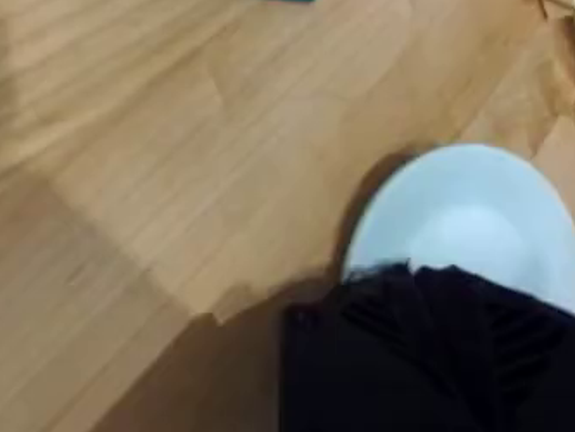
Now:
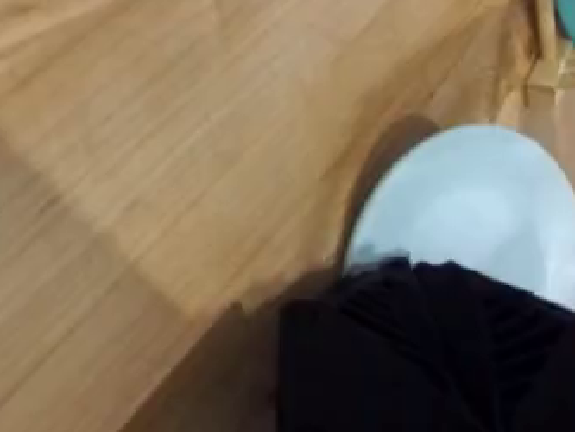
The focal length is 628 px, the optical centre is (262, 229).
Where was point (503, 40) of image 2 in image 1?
[541, 70]
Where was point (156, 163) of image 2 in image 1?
[170, 229]
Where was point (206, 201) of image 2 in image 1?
[220, 257]
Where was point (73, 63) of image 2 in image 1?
[91, 157]
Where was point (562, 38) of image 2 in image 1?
out of view
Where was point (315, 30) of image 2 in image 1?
[321, 95]
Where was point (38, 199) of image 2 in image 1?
[67, 269]
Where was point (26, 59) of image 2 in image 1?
[52, 160]
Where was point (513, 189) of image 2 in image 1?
[526, 224]
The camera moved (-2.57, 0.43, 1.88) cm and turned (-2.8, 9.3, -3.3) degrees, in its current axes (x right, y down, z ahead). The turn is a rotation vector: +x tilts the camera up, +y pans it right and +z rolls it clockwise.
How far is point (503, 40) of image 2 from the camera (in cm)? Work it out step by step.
Same point in image 1: (541, 70)
Lens distortion: small
Corrected for the turn = (541, 70) rotated by (2.8, -9.3, 3.3) degrees = (438, 60)
Disparity in x = 438 - 503 = -65 px
Pixels from centre = 438 - 262 = 176 px
Depth = (focal length · move right - pixels from centre · move ahead) / disparity = (628 · (-2.57) - 176 · 1.88) / (-65) = (-1613.96 - 330.88) / (-65) = -1944.84 / (-65) = 29.9 cm
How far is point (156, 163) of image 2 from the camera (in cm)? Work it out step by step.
Same point in image 1: (170, 229)
Lens distortion: small
Corrected for the turn = (170, 229) rotated by (2.8, -9.3, 3.3) degrees = (63, 189)
Disparity in x = 63 - 156 = -93 px
Pixels from centre = 63 - 262 = -199 px
Depth = (focal length · move right - pixels from centre · move ahead) / disparity = (628 · (-2.57) - (-199) · 1.88) / (-93) = (-1613.96 - (-374.12)) / (-93) = -1239.84 / (-93) = 13.3 cm
